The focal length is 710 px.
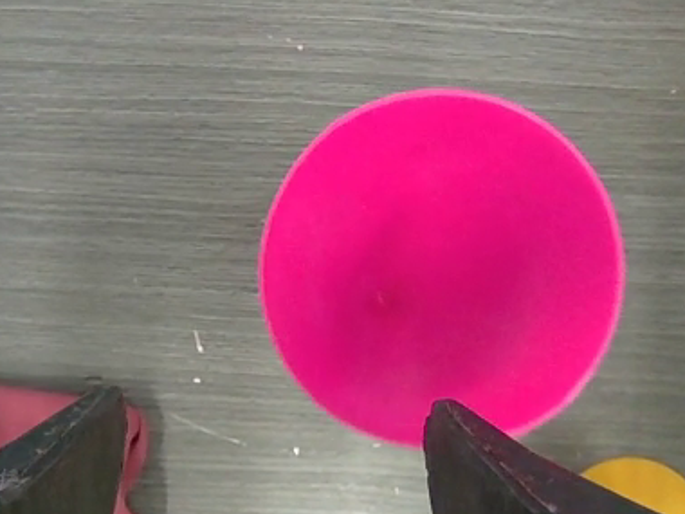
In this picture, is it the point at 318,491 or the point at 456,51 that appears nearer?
the point at 318,491

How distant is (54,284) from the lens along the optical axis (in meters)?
0.32

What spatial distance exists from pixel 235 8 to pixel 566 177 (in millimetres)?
220

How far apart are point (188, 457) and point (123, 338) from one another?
0.204 ft

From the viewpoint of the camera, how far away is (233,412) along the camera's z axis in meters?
0.31

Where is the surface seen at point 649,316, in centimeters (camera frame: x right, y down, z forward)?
(14.0, 2.8, 33.3)

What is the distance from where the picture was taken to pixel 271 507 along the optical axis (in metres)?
0.31

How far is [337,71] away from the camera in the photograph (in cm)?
33.8

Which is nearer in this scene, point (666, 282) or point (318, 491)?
point (318, 491)

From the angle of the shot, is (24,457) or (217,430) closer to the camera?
(24,457)

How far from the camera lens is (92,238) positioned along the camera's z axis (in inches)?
12.59

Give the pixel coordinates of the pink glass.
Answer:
(440,262)

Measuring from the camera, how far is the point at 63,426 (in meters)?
0.11

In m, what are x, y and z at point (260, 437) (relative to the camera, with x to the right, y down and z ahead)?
(-0.037, 0.082, 0.314)

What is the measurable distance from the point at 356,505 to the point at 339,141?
0.20m

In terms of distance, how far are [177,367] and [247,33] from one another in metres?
0.16

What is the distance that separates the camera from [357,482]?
1.032 ft

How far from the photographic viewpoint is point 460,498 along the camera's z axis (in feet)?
0.39
